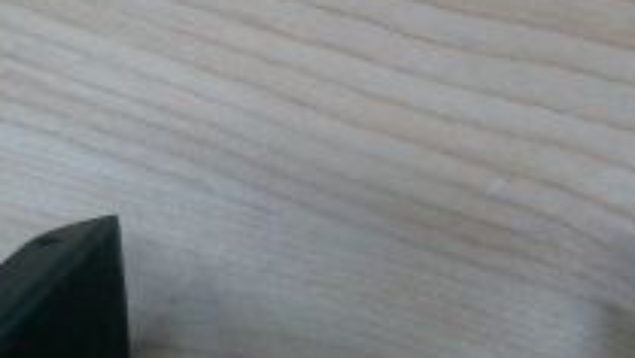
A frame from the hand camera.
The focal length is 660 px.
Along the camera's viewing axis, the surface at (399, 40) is 13.3 cm out.
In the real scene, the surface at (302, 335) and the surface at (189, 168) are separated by 3.7 cm, point to point.
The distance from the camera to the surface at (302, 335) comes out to 10.4 cm.
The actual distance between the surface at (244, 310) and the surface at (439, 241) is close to 3.4 cm.
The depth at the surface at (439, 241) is 11.1 cm.
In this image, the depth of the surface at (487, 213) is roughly 11.3 cm.
